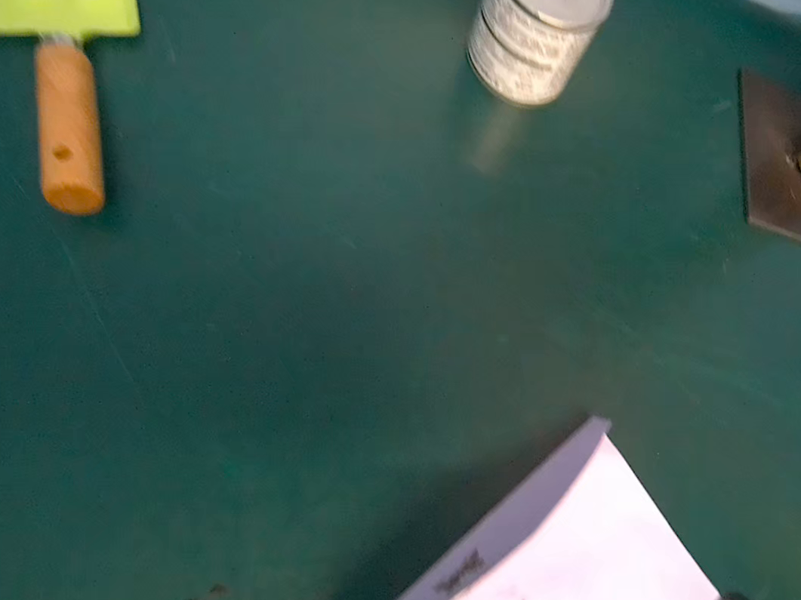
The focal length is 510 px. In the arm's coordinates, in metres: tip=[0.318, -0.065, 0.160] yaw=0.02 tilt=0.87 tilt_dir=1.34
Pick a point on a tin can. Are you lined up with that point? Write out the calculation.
Tin can: at (544, 9)
Going straight down, the gripper lands at: (373, 551)
Error right in the image ≈ 0.070 m
Error up in the image ≈ 0.253 m
Image right, in the arm's axes = (cos(yaw), sin(yaw)) = (cos(0.02), sin(0.02)) = (1.000, 0.020)
Image up, in the arm's axes = (-sin(yaw), cos(yaw)) = (-0.020, 1.000)
Move = error right × image right + error up × image up = 0.070 × (1.000, 0.020) + 0.253 × (-0.020, 1.000) = (0.065, 0.254) m
Target = tip + move = (0.318, -0.065) + (0.065, 0.254) = (0.383, 0.189) m
Length of the move = √(0.065² + 0.254²) = 0.262 m
Lined up (within 0.02 m)? 0.262 ≥ 0.02, so no
